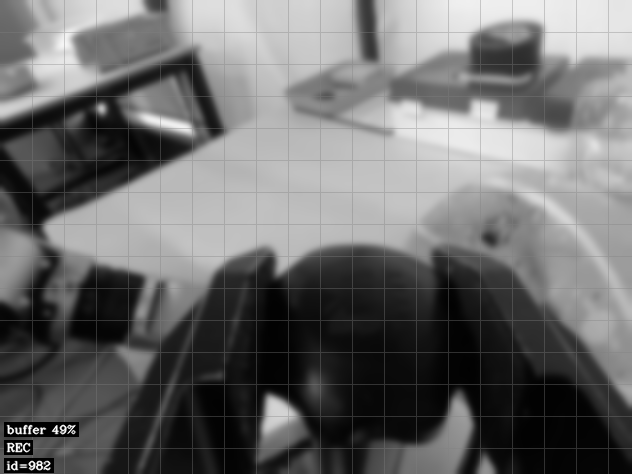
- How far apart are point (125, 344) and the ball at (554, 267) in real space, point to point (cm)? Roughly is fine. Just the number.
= 30
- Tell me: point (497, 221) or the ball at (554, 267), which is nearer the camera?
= ball at (554, 267)
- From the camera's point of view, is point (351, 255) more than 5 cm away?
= yes
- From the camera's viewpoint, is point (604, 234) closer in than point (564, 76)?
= yes
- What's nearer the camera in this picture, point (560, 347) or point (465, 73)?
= point (560, 347)
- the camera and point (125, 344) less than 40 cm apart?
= yes
